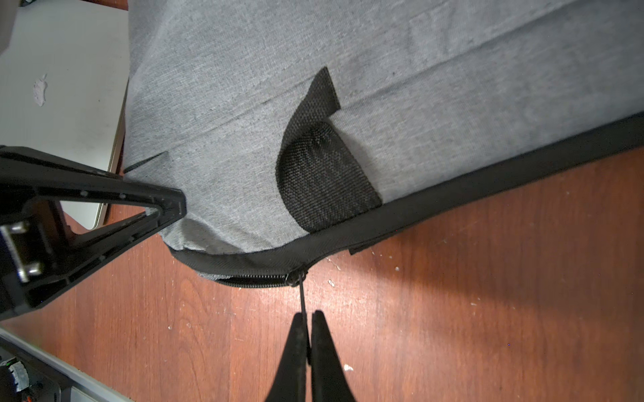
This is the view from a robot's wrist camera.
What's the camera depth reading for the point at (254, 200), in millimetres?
146 millimetres

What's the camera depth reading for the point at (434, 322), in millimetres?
138 millimetres

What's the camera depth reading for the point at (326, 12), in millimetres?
108 millimetres

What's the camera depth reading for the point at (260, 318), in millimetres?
181 millimetres

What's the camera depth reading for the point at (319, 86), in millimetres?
113 millimetres

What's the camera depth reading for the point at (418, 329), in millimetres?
141 millimetres

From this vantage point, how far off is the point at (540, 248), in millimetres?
120 millimetres

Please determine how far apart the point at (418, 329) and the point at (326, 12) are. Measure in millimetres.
174 millimetres

